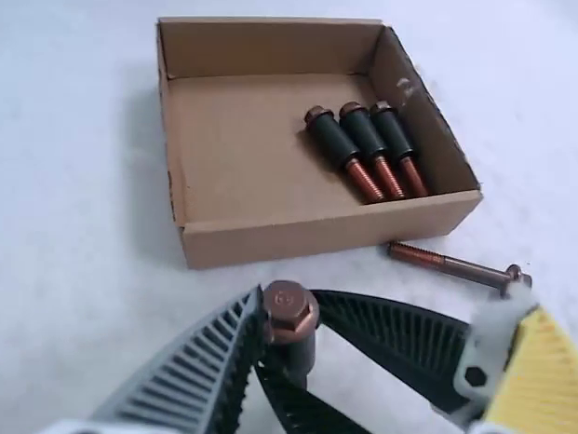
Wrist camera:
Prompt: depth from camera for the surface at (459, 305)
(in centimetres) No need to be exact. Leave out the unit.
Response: 22

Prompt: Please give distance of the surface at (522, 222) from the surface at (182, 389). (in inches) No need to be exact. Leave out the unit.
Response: 9

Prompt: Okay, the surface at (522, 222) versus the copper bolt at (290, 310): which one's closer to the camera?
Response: copper bolt at (290, 310)

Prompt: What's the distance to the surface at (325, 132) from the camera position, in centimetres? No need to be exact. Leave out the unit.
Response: 25

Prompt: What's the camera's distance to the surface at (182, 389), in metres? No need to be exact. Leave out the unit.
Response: 0.09

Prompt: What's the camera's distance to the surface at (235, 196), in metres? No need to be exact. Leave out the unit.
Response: 0.24

